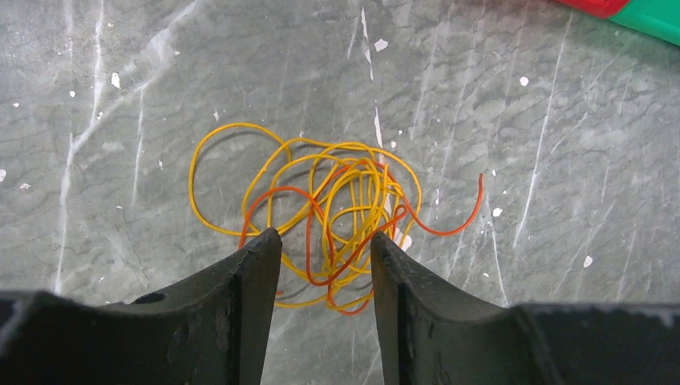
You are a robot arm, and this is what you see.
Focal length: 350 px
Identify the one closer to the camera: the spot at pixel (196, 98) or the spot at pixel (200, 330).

The spot at pixel (200, 330).

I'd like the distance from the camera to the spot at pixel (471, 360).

48mm.

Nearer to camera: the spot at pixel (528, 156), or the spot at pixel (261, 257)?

The spot at pixel (261, 257).

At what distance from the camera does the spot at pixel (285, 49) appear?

192mm.

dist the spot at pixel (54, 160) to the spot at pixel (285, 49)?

128mm.

